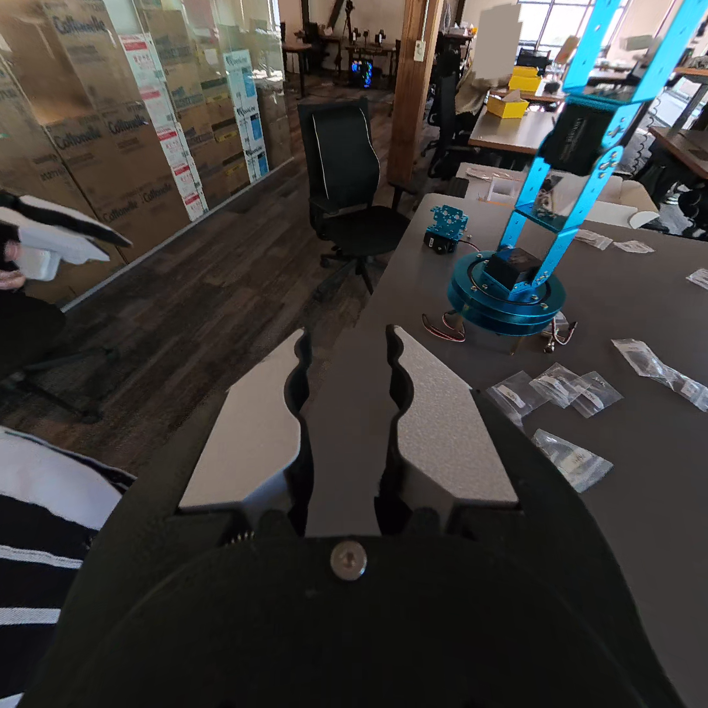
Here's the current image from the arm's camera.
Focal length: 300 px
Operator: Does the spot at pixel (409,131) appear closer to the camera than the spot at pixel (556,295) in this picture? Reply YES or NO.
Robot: NO.
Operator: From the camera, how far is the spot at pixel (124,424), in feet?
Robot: 4.6
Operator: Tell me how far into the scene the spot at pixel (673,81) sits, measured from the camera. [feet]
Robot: 8.8
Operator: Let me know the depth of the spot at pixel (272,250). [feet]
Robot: 8.0
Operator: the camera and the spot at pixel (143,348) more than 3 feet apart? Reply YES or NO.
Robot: YES.
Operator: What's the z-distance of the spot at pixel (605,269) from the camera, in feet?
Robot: 1.6
